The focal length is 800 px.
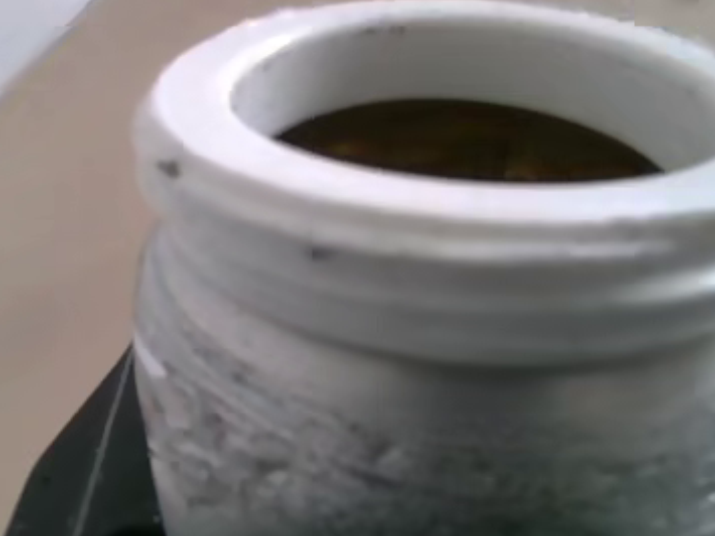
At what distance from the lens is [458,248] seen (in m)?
0.05

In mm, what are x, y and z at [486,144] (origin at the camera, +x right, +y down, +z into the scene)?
(11, -11, 70)

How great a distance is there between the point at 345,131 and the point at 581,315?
0.03 meters

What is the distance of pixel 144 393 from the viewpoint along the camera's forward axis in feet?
0.20

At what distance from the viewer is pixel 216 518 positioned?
2.25 inches

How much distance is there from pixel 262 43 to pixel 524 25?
0.02 meters

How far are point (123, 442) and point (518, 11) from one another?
4.8cm

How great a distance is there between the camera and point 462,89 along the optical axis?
2.66 inches

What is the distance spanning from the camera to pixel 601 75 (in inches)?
2.53

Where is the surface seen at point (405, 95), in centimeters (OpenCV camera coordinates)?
(0.4, -1.5, 6.8)

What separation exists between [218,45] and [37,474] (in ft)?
0.12

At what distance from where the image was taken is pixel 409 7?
64 millimetres

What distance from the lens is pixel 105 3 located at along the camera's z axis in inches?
31.75

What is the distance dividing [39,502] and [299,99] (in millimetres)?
38

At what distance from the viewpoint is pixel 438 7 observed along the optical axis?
6.4cm

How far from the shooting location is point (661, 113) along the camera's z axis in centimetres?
6.3

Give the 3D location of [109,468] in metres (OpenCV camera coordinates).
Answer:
(-0.020, 0.016, 0.063)
